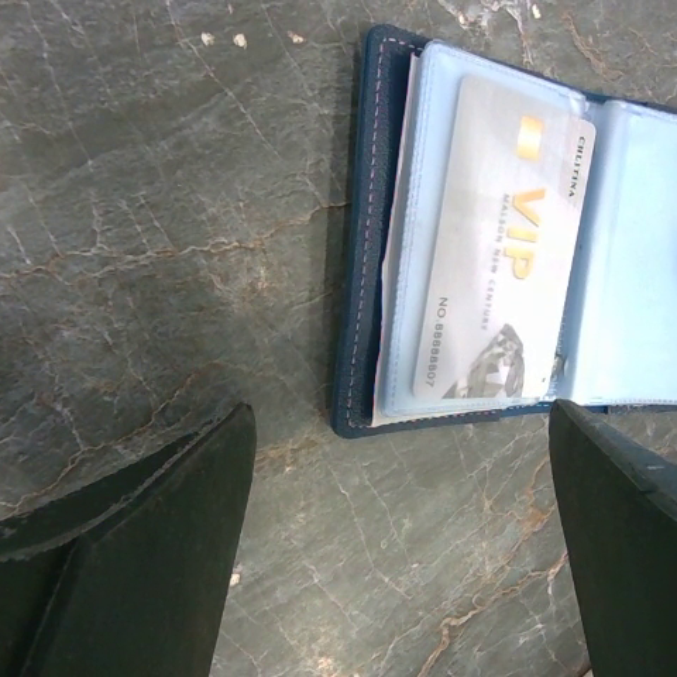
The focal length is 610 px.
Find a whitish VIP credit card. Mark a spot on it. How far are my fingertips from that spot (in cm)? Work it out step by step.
Where the fingertips would meet: at (399, 417), depth ≈ 14.9 cm
Whitish VIP credit card: at (519, 155), depth ≈ 16.9 cm
Ahead = object depth − fingertip depth = 16.9 − 14.9 = 2.0 cm
Right of the fingertips ≈ 3.3 cm
Down from the fingertips ≈ -7.0 cm
Total distance = √(ahead² + right² + down²) = √(2.0² + 3.3² + (-7.0)²) = 8.0 cm
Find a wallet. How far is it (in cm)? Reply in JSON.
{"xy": [557, 267], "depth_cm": 18.5}
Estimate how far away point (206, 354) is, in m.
0.14
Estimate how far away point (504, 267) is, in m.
0.17
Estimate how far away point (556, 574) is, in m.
0.23
